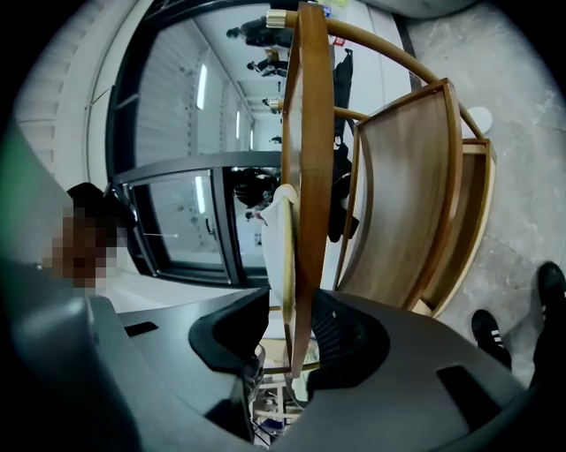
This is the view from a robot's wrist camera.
| pixel (x=285, y=146) → pixel (x=240, y=289) length (cm) | 101 |
| pixel (x=187, y=269) → pixel (x=199, y=292) length (cm) | 27 |
| pixel (x=178, y=221) → pixel (x=232, y=220) length (cm) | 51 |
| distant one of pixel (x=285, y=146), pixel (x=240, y=289) | pixel (x=240, y=289) |
| range to pixel (x=178, y=221) (cm) | 89 |
| pixel (x=187, y=269) depth estimate (cm) | 99 |
